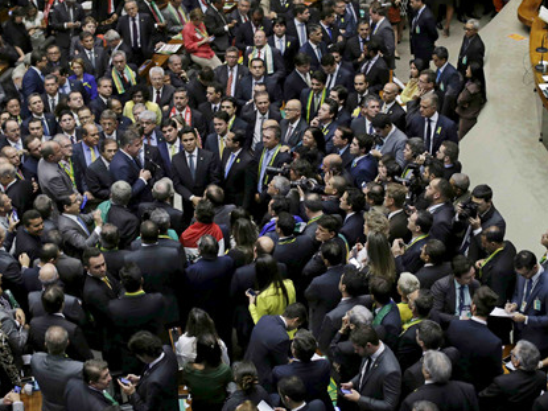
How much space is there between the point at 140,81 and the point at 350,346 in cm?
627

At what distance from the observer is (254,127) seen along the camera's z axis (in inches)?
390

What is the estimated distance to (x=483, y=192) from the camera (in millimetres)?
7294

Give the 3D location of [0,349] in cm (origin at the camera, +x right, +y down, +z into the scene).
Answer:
(-190, 100, 632)

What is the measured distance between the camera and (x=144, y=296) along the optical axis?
652cm

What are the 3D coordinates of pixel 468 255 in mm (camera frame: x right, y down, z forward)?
(1579, 408, 7343)

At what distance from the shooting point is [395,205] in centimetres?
750

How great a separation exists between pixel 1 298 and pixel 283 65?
5386mm

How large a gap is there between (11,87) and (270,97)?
3362 millimetres

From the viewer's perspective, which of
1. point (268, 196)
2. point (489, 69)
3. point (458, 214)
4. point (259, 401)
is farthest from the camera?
point (489, 69)

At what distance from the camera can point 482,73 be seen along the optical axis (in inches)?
437

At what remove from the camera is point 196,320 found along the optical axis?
6105 mm

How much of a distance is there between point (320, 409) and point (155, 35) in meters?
8.30

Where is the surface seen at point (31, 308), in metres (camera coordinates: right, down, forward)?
(-1.79, 0.76, 6.68)

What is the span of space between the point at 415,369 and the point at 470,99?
595 centimetres

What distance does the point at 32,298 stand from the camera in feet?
22.0

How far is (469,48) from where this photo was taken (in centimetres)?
1100

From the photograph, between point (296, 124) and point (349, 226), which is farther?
point (296, 124)

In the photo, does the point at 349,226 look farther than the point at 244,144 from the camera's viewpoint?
No

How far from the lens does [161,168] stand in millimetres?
9077

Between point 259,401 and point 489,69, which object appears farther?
point 489,69

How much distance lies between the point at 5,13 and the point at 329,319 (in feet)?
33.9

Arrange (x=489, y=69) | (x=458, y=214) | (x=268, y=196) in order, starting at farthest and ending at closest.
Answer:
(x=489, y=69)
(x=268, y=196)
(x=458, y=214)
